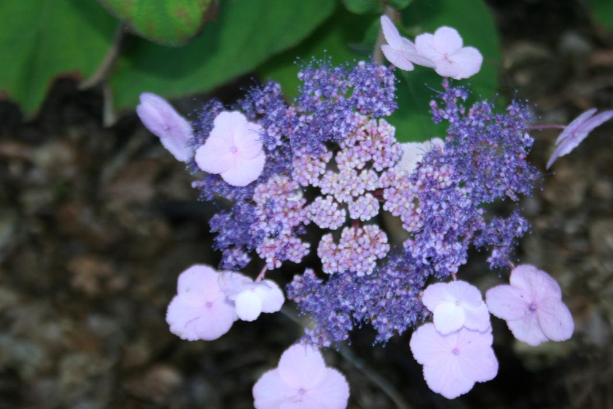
Input: Tell me the width of the purple fertile floret cluster at column 366, row 183 in the real world.
Output: 10.5 cm
Input: Report the depth value at the lacecap hydrangea inflorescence at column 343, row 229.
Output: 33.2 cm
Input: Tell me how far it is between the lacecap hydrangea inflorescence at column 343, row 229 and the pale pink sterile floret at column 301, row 390.
Output: 5.2 cm
